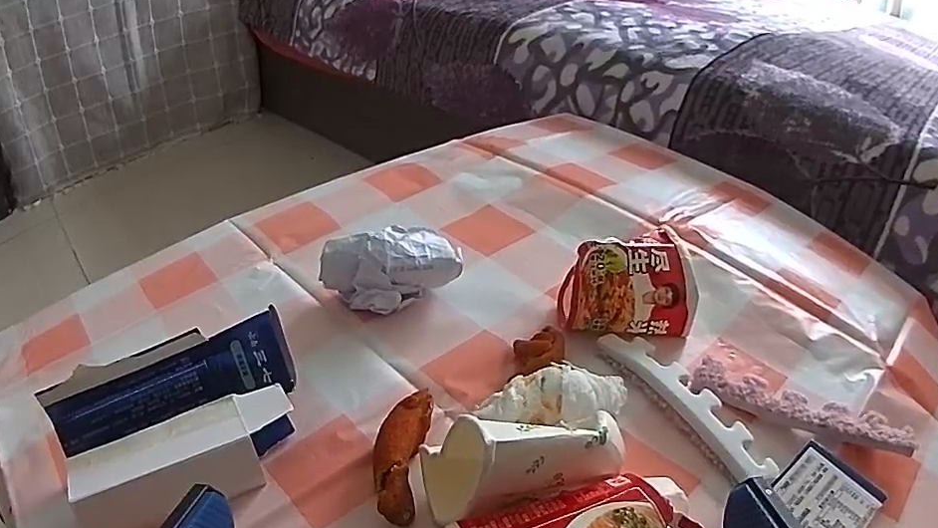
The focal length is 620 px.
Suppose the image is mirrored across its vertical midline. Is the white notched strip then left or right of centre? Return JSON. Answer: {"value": "left"}
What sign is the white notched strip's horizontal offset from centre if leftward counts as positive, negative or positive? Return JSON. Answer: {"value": "negative"}
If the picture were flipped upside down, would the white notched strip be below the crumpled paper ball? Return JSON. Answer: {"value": "no"}
